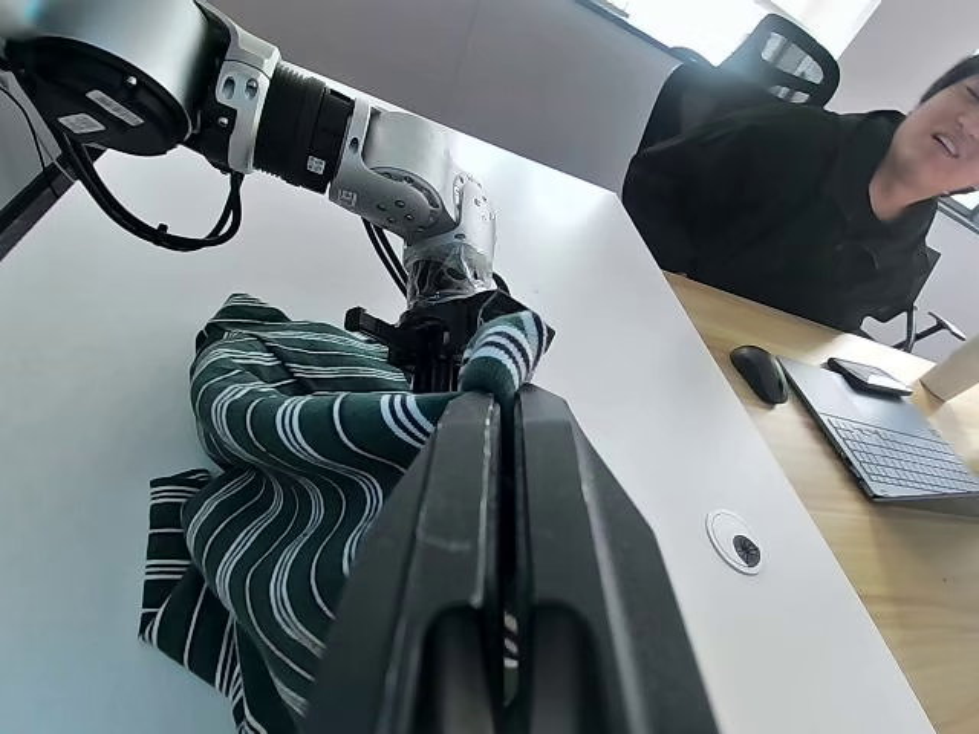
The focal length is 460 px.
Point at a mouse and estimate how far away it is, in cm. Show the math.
Pixel: (759, 373)
Endpoints: (741, 347), (785, 401)
Size in pixels = √((785 - 741)² + (401 - 347)²) = 70 px
True size ≈ 10.2 cm
Depth = focal length · true size / size in pixels = 460 · 10.2 / 70 = 67.0 cm
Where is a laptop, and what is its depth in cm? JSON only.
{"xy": [887, 444], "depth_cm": 70.5}
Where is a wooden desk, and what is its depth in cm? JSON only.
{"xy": [869, 558], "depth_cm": 51.5}
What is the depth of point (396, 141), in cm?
27.1
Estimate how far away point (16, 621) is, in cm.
21.2
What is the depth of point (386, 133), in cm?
27.0
